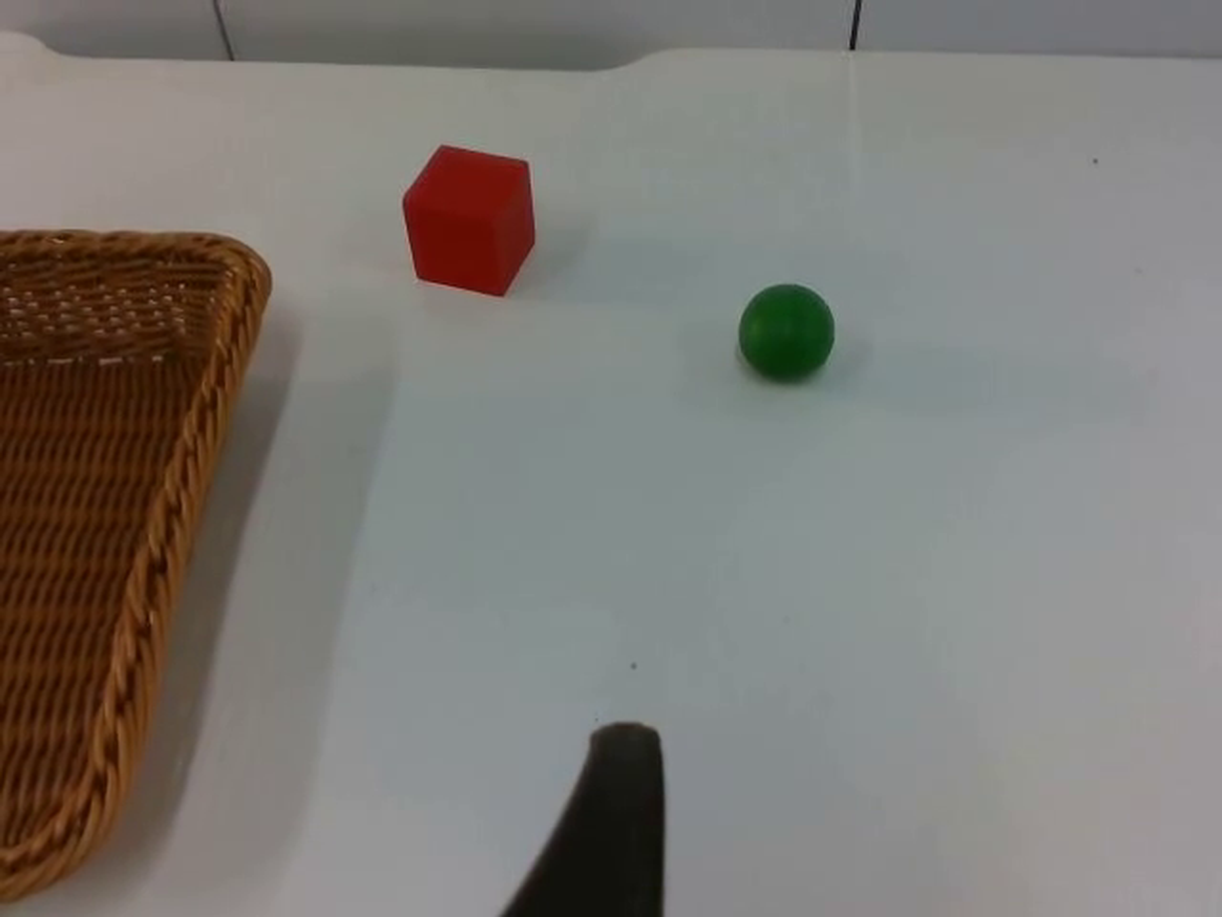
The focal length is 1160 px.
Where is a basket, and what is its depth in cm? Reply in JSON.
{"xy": [128, 329], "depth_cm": 53.4}
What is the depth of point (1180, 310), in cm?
56.2
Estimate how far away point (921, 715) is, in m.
0.423
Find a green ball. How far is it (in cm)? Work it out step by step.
Location: (787, 329)
Opposite edges: (786, 285), (786, 381)
Apparent span = 381 - 285 = 96 px
Real span ≈ 4.3 cm
Depth = focal length × real span / apparent span = 1160 × 4.3 / 96 = 52.0 cm
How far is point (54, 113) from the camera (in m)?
0.701
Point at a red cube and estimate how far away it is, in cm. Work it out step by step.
Location: (468, 209)
Opposite edges: (455, 285), (482, 154)
Apparent span = √((482 - 455)² + (285 - 154)²) = 134 px
Real span ≈ 6.5 cm
Depth = focal length × real span / apparent span = 1160 × 6.5 / 134 = 56.3 cm
